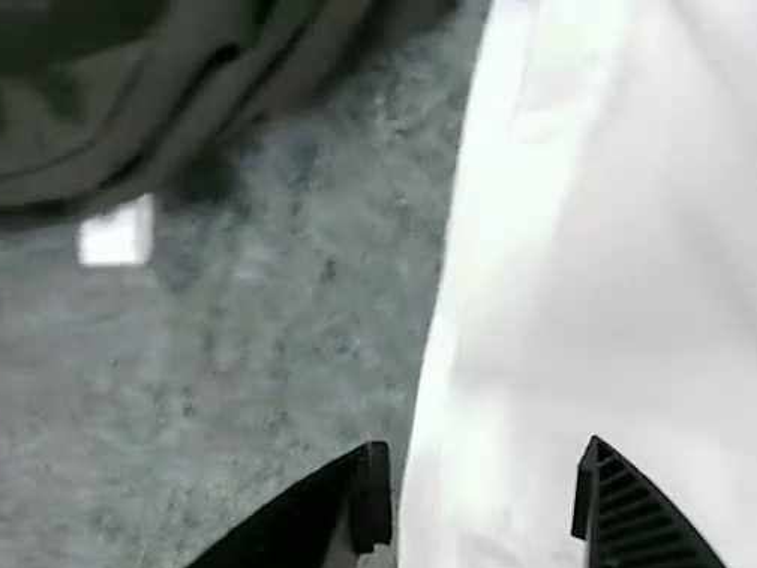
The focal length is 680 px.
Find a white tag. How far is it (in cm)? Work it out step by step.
Location: (114, 234)
Endpoints: (78, 230), (153, 230)
Span in pixels = 153 - 78 = 75 px
Real span ≈ 1.5 cm
Depth = focal length × real span / span in pixels = 680 × 1.5 / 75 = 13.6 cm
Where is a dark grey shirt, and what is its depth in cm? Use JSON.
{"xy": [119, 83], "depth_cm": 10.7}
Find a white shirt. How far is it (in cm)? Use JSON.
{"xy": [642, 270], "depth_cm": 15.2}
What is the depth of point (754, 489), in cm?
17.6
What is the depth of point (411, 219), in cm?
14.8
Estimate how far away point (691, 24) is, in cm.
13.2
